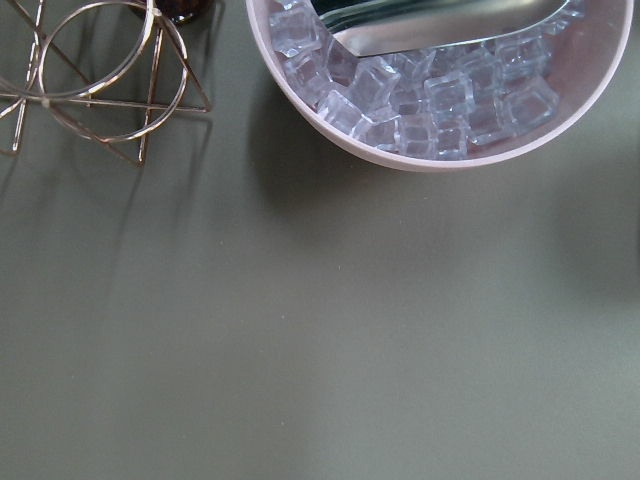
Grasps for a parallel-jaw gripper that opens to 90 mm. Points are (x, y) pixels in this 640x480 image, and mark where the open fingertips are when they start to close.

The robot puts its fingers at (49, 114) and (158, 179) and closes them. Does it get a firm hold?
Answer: Yes

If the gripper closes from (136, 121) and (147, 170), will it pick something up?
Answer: Yes

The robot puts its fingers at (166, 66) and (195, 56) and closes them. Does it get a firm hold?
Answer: Yes

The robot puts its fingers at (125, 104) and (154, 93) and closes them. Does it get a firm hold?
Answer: No

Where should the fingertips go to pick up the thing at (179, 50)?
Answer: [[164, 67], [198, 53]]

